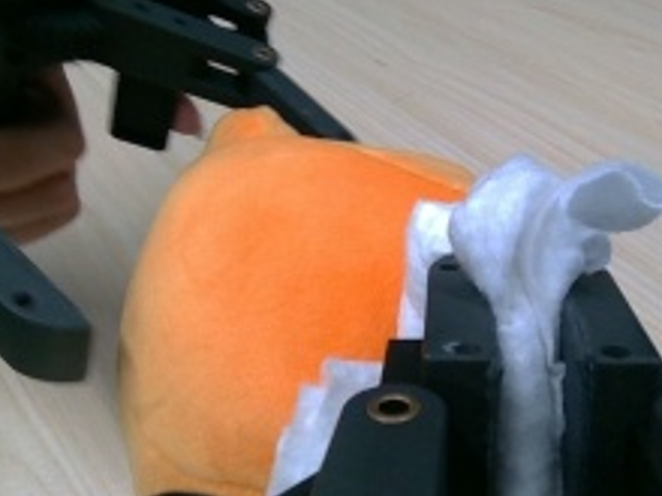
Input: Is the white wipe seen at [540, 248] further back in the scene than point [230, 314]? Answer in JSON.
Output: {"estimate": false}
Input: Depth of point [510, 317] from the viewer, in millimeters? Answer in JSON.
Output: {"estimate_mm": 86}
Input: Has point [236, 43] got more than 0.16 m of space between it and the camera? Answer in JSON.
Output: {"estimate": true}
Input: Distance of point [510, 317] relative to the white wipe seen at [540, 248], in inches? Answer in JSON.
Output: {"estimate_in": 0.4}
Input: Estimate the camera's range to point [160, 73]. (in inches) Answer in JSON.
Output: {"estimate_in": 7.6}
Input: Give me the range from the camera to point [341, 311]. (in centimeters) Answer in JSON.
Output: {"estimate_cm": 10.9}
